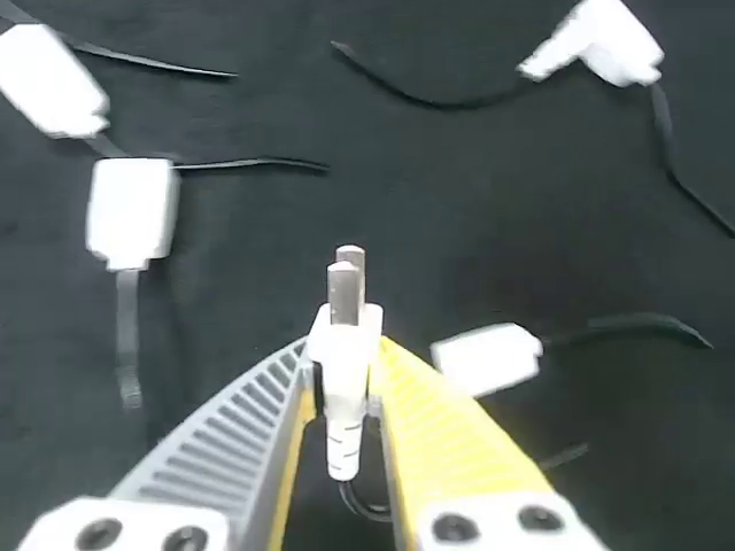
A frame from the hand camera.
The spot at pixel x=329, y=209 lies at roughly 11.9 in from the camera.
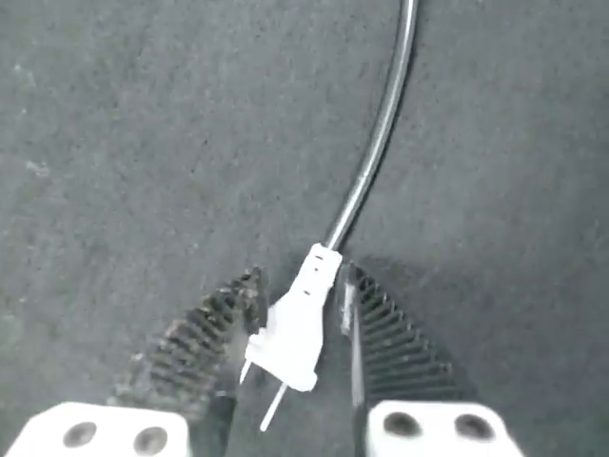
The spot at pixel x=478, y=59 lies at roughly 5.0 in from the camera.
